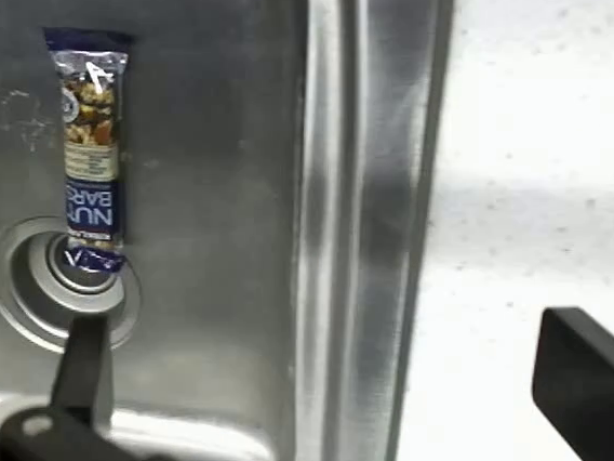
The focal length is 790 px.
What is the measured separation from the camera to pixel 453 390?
0.376 metres

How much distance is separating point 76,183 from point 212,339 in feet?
0.484

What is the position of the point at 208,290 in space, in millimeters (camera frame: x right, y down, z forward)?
(-66, 40, 522)

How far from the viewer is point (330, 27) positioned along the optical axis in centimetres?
29.7

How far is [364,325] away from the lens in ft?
1.181

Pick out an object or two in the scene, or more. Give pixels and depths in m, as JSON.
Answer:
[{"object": "drain", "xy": [48, 297], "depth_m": 0.570}, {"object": "nut bar", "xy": [92, 155], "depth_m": 0.458}, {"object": "sink", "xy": [381, 143], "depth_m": 0.316}]

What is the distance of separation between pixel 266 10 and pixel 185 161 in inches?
4.18

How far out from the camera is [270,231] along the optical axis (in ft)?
1.618

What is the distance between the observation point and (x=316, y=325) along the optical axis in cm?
36.7

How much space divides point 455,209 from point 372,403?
10.8 centimetres

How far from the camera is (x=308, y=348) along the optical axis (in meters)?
0.375

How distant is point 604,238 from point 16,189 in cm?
35.1

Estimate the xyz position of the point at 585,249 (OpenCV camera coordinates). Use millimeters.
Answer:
(107, 8, 333)

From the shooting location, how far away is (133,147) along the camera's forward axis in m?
0.474

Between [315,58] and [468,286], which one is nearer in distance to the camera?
[315,58]

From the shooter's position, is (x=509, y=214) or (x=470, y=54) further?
(x=509, y=214)

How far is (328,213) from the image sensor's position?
0.336 meters

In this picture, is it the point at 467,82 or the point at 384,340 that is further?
the point at 384,340
